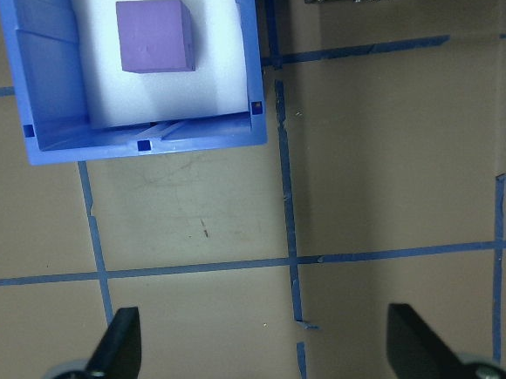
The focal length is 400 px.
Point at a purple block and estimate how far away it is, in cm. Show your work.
Position in the image: (153, 28)
Edges: (153, 0), (157, 72)
Size in the image = √((157 − 153)² + (72 − 0)²) = 72 px
Physical size ≈ 6.1 cm
Distance from the camera = focal length × physical size / size in the image = 400 × 6.1 / 72 = 33.9 cm
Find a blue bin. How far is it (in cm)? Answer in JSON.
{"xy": [39, 26], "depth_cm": 35.4}
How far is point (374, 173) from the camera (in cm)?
46.4
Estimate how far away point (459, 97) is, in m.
0.44
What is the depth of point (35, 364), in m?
0.55
